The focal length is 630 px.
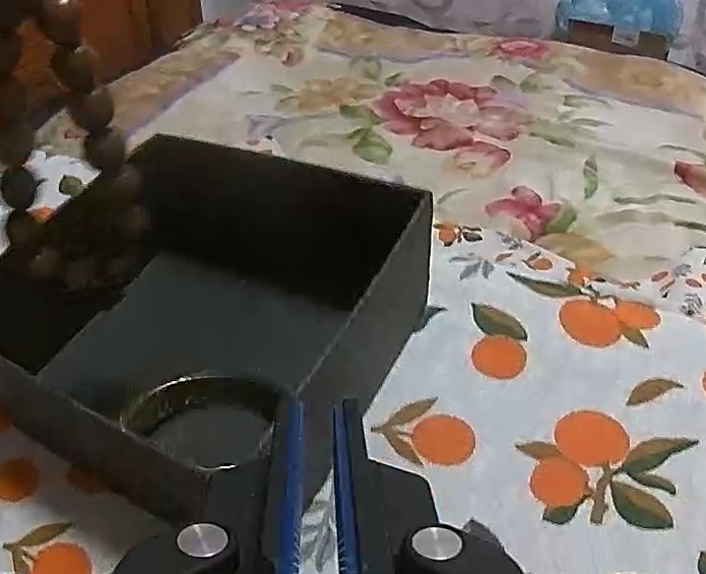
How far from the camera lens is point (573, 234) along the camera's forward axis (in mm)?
750

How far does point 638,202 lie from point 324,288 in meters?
0.69

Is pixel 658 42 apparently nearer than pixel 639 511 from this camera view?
No

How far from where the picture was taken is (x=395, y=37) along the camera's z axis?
4.221ft

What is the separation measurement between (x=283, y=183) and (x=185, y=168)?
4.7cm

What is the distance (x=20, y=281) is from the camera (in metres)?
0.21

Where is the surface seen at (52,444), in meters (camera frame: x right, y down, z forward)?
(-0.103, 0.055, 0.194)

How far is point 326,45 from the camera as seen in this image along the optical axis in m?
1.25

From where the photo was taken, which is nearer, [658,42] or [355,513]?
[355,513]

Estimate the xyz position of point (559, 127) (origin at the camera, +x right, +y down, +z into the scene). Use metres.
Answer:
(0.347, -0.263, 0.984)

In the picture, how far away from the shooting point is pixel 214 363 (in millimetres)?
235

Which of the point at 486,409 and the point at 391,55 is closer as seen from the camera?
the point at 486,409

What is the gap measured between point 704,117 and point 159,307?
1116 millimetres

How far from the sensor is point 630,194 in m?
0.82

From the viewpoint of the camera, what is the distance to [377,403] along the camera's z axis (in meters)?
0.22

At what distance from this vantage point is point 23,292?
0.21m

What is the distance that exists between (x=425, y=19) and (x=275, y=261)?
6.354 ft

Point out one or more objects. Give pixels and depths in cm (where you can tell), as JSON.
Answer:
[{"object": "black box", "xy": [383, 292], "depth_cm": 19.1}, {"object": "bead bracelet", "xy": [63, 149]}, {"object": "dark bangle", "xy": [196, 397]}, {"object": "orange-print cloth", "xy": [678, 495], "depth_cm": 18.3}]
